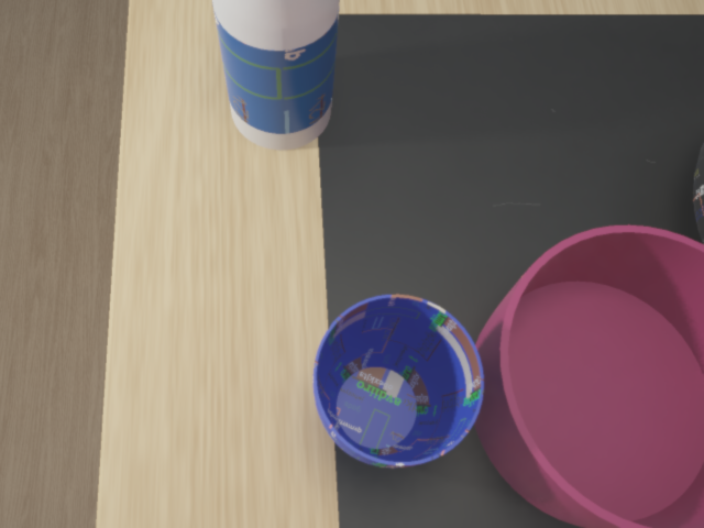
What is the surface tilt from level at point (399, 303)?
89 degrees
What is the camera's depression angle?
68 degrees
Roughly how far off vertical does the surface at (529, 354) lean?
90 degrees
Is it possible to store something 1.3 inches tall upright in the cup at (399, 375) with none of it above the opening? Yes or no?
yes
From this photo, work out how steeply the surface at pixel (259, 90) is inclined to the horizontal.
90 degrees
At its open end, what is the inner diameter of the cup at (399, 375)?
2.2 inches
